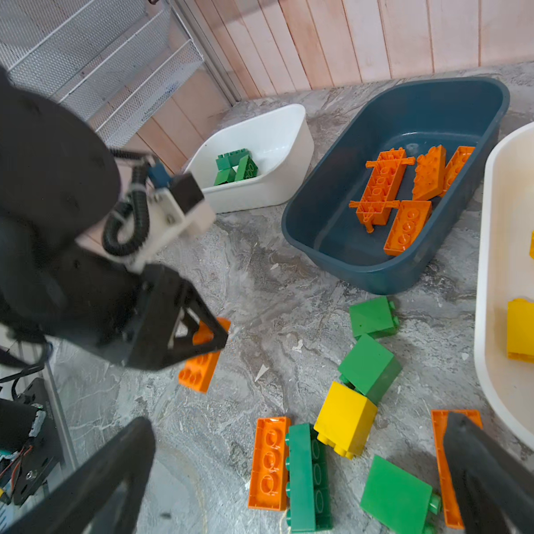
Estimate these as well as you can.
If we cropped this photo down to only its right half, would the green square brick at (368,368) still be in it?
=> yes
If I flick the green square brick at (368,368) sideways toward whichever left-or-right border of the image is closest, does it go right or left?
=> right
